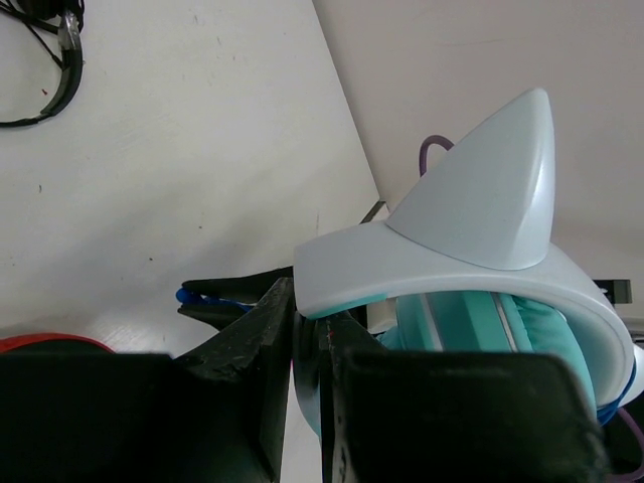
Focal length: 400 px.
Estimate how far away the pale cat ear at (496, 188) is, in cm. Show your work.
Real span ≈ 3.7 cm
Edges: (454, 146), (549, 241)
Span in the image = √((549 − 454)² + (241 − 146)²) = 134 px
Depth = focal length × real span / span in the image = 400 × 3.7 / 134 = 11.0 cm
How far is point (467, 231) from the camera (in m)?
0.105
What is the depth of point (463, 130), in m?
0.697
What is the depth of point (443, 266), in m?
0.105
